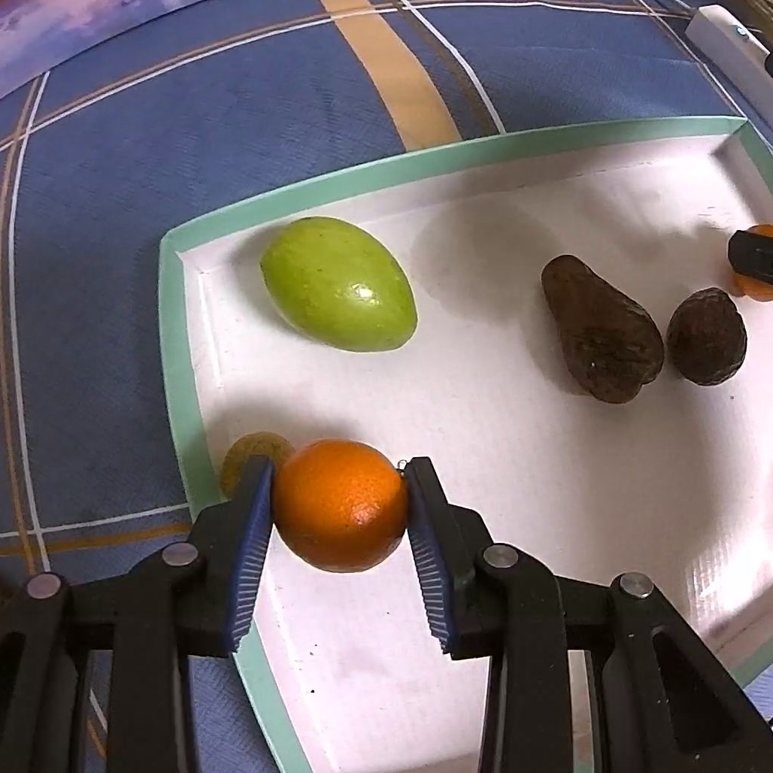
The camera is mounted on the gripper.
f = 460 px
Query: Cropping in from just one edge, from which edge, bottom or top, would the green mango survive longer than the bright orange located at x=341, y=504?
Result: bottom
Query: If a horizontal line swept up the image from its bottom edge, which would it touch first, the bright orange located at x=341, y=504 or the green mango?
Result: the bright orange
